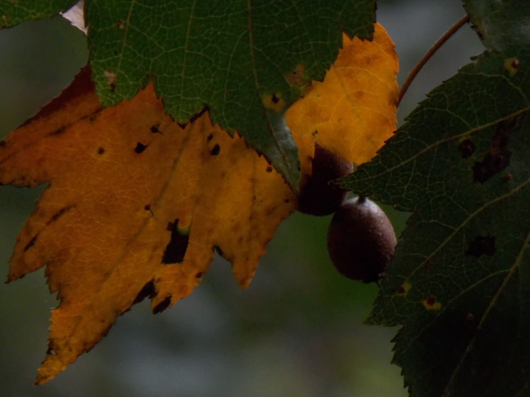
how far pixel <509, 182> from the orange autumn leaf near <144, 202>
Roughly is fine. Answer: 2 inches
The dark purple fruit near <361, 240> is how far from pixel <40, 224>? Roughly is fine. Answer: 2 inches
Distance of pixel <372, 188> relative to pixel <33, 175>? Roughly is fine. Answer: 2 inches
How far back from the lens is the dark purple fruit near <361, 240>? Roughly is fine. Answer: 7 inches
